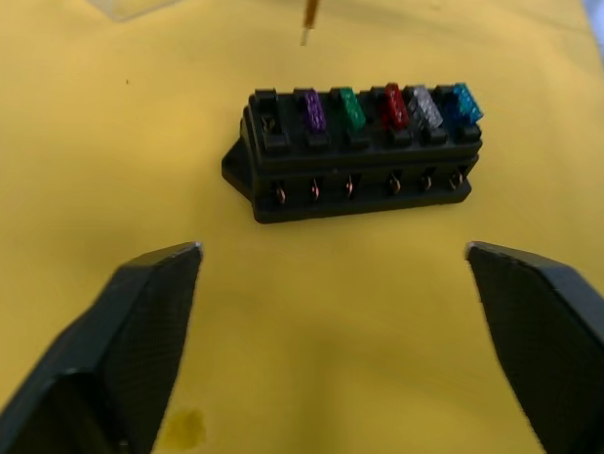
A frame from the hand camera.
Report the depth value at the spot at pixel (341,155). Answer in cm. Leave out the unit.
13.7
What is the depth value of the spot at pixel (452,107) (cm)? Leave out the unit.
15.6
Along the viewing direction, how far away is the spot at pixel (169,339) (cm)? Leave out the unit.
7.8
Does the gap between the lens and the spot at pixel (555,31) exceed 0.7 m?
no
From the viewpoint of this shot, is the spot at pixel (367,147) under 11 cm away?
no
